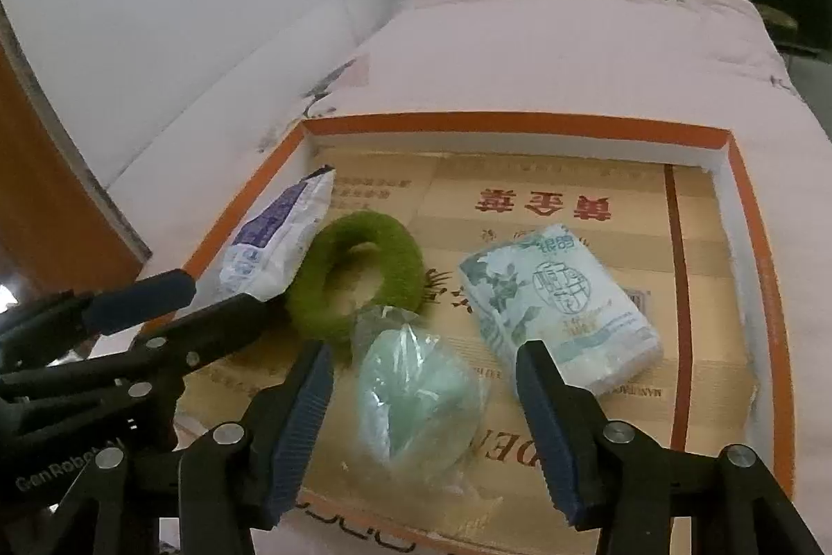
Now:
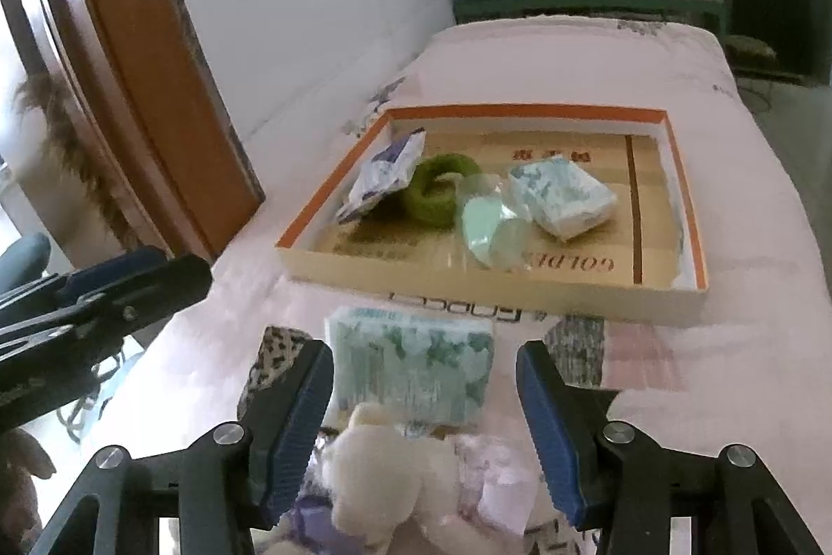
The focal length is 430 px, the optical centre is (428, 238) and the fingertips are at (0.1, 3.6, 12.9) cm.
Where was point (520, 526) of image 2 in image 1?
out of view
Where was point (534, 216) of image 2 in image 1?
[498, 366]
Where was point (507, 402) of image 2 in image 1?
out of view
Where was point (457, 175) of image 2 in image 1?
[382, 246]
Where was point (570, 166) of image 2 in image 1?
[574, 250]
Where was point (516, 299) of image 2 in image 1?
[450, 532]
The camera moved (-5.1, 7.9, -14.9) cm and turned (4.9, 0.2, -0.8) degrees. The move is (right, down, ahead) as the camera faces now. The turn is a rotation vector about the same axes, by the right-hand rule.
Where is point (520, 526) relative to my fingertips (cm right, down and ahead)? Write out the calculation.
In image 1: out of view, so can't triangulate
Depth ≈ 14.1 cm
Right of the camera ≈ 3.7 cm
Down from the camera ≈ 11.6 cm
From the fingertips = (right, down, depth) − fingertips = (3.7, 11.6, 14.1) − (0.1, 3.6, 12.9) = (3.6, 8.0, 1.2) cm
Between the fingers? no
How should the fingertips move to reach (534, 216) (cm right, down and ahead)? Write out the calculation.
In image 1: (498, 366)
Lens distortion: small
Without the rotation = (498, 366) rotated by (-4.9, -0.2, 0.8) degrees = (496, 408)
Parallax in y = 408 − 216 = 192 px
Pixels from centre = 408 − 238 = 170 px
Depth = (focal length × move down − pixels from centre × move ahead) ÷ parallax = (430 × 7.9 − 170 × (-14.9)) ÷ 192 = (3397 − (-2533)) ÷ 192 = 5930 ÷ 192 = 30.9 cm
Right of the camera ≈ 7.8 cm
Down from the camera ≈ -1.6 cm
From the fingertips = (right, down, depth) − fingertips = (7.8, -1.6, 30.9) − (0.1, 3.6, 12.9) = (7.7, -5.2, 18.0) cm
Between the fingers? no
